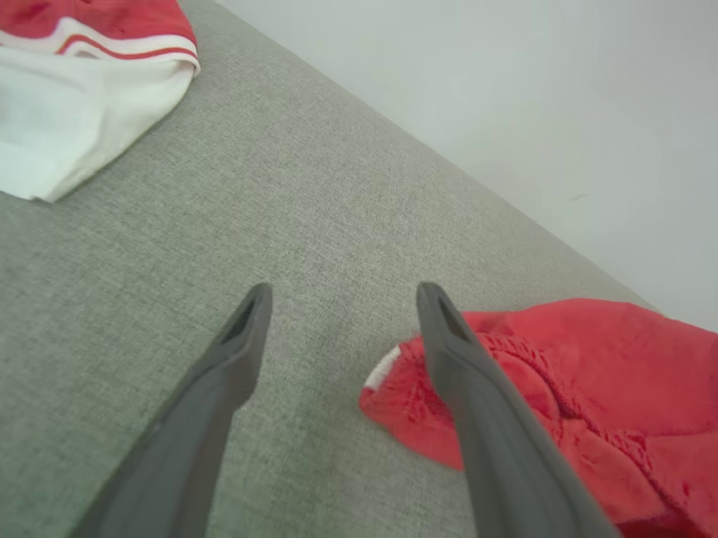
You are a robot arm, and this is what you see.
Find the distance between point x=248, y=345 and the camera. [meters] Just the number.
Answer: 0.083
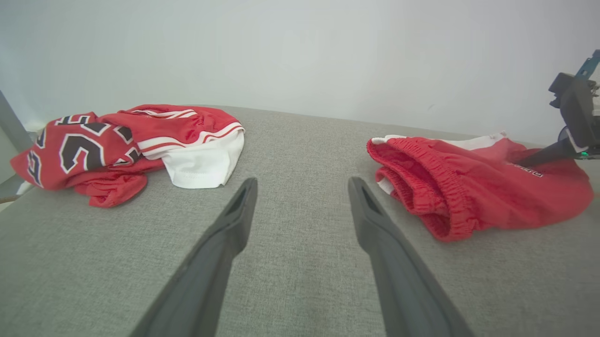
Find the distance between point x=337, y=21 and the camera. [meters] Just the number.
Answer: 0.488
